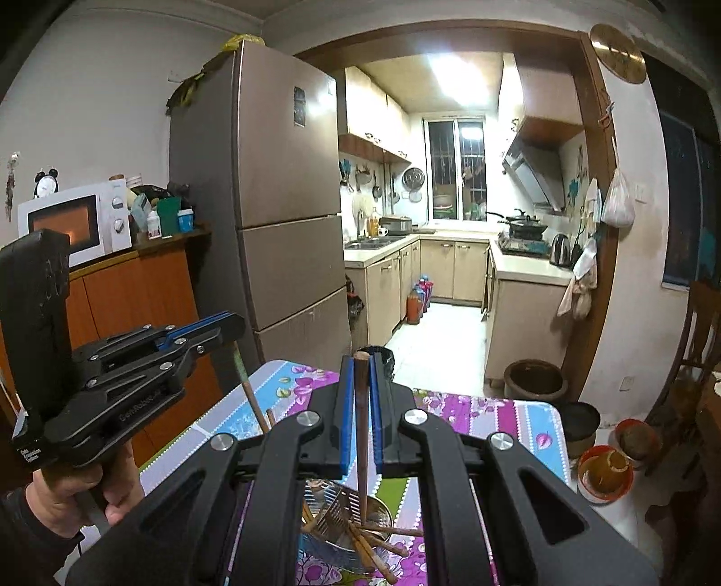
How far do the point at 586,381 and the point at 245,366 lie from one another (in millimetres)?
1634

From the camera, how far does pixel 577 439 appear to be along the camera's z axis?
89.1 cm

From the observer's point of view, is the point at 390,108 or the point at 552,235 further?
the point at 390,108

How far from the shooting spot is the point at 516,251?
5.846 ft

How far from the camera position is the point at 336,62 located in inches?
47.59

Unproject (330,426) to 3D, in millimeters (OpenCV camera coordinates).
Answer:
(-9, 38, 76)

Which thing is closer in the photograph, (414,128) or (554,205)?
(554,205)

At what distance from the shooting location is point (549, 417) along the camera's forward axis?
460 millimetres

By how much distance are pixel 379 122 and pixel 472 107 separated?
4.394 ft

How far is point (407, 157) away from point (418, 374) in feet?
7.735

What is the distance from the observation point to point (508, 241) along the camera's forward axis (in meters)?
1.796

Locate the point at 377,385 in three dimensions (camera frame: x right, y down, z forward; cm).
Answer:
(0.6, 3.2, 9.9)

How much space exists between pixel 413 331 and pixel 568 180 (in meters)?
1.850

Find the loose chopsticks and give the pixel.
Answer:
(387,547)

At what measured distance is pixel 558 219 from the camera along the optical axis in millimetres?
1598

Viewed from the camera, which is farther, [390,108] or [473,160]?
[473,160]

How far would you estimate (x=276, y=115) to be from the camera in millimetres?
783

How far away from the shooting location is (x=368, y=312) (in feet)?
6.077

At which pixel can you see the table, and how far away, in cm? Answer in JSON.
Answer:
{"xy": [496, 419], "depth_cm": 49.1}

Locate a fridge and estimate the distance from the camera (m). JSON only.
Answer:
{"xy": [280, 180], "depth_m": 0.874}
